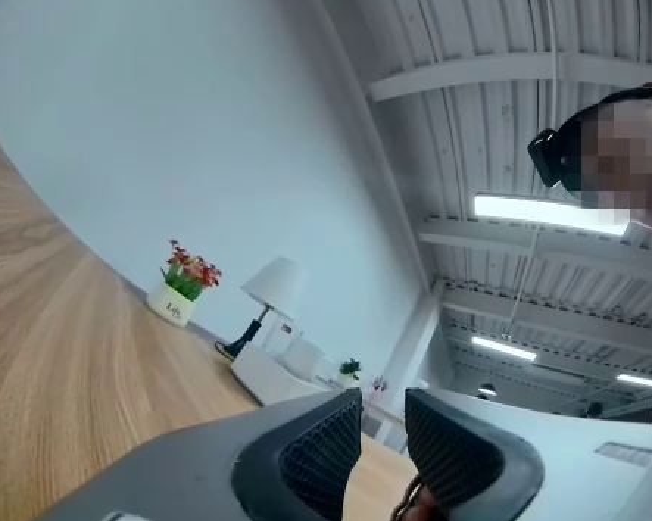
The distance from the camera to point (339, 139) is 170 cm.
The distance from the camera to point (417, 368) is 284 cm.
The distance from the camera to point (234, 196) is 126 cm.
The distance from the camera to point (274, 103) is 130 cm.
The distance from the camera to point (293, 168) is 148 cm.
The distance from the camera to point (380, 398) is 251 cm.
